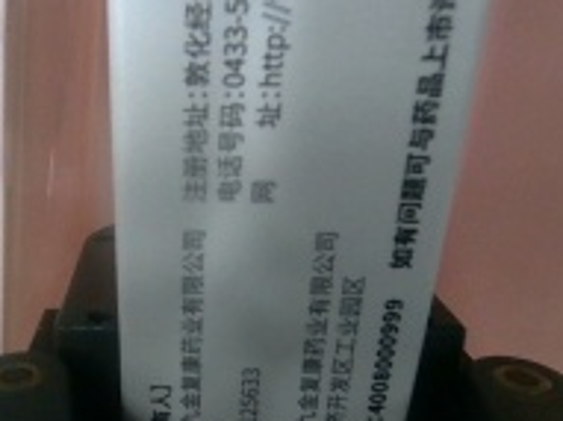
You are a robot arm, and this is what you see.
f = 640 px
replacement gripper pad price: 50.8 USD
Question: Depth reading at the spot at (366, 181)? Use a full sentence.
Answer: The distance between the lens and the spot at (366, 181) is 6 cm.

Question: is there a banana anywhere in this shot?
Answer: no, none visible

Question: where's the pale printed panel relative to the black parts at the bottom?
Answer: between them

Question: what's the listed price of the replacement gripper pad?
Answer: 50.8 USD

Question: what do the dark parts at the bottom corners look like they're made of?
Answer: They look like black plastic with brassy metal rings set in them.

